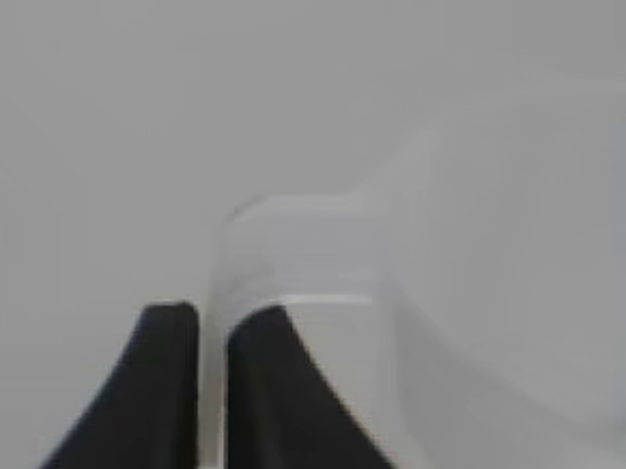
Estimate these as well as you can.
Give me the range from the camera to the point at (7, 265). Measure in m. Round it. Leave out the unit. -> 0.34
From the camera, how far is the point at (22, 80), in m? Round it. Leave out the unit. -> 0.33
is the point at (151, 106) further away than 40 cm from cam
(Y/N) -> N
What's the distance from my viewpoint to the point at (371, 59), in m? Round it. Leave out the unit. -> 0.35
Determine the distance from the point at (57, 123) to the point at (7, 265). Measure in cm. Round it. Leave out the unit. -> 5
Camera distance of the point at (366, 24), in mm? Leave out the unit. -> 348
